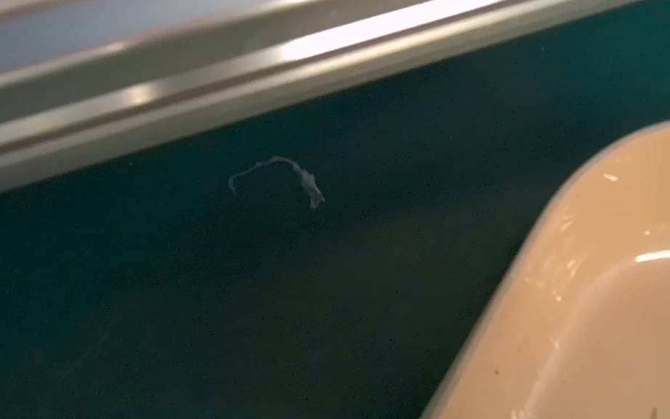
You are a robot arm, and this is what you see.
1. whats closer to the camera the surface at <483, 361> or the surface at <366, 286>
The surface at <483, 361>
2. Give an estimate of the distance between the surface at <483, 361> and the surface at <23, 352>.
0.134 m
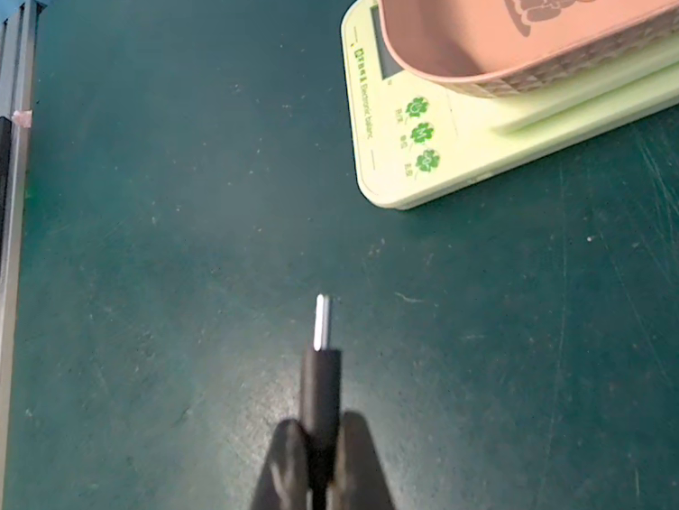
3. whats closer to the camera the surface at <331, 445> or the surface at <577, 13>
The surface at <331, 445>
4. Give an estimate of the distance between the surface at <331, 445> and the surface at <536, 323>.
0.165 m
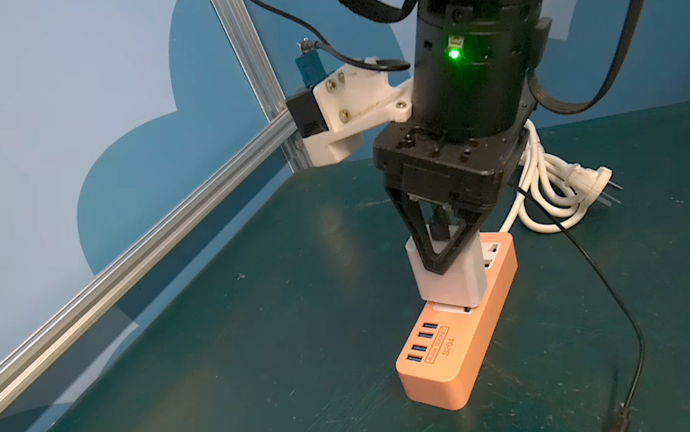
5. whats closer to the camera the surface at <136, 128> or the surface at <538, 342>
The surface at <538, 342>
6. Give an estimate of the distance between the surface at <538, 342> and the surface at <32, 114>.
0.552 m
